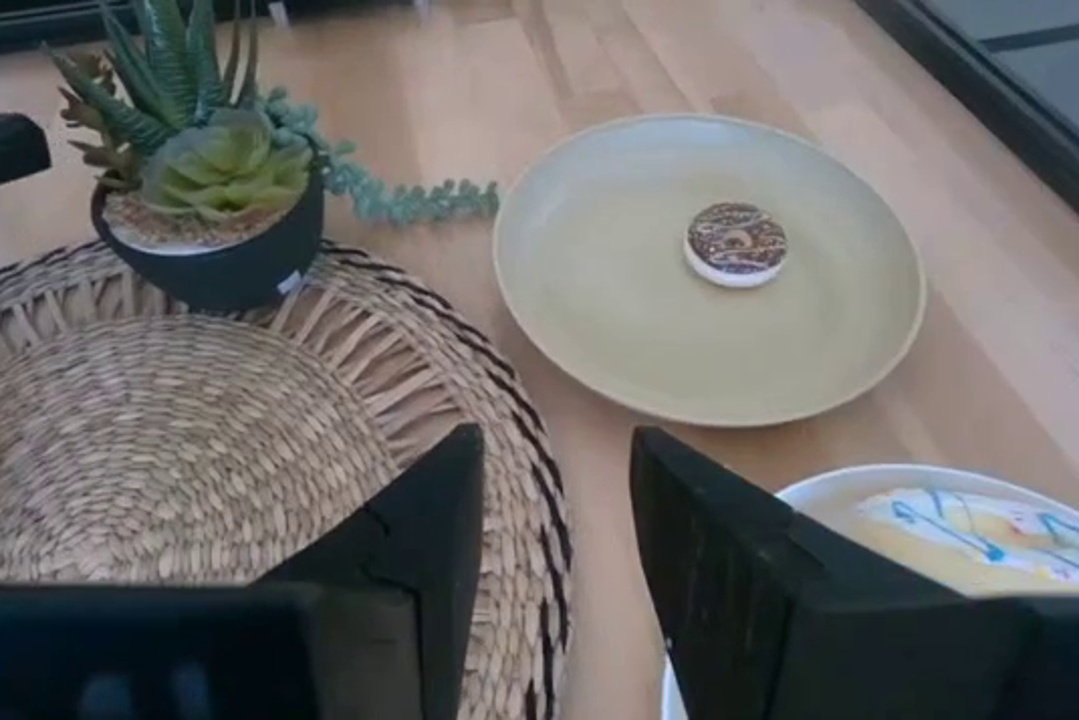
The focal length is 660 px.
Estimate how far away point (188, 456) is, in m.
0.280
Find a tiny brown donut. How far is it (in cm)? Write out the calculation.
Position in the image: (737, 245)
Edges: (686, 234), (785, 254)
Size in pixels = √((785 - 686)² + (254 - 234)²) = 101 px
Physical size ≈ 4.7 cm
Depth = focal length · physical size / size in pixels = 660 · 4.7 / 101 = 30.7 cm
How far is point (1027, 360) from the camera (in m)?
0.292
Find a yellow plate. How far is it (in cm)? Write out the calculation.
Position in the image: (710, 355)
Edges: (497, 270), (920, 270)
Size in pixels = 920 - 497 = 423 px
Physical size ≈ 19.2 cm
Depth = focal length · physical size / size in pixels = 660 · 19.2 / 423 = 30.0 cm
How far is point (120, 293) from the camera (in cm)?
33.6
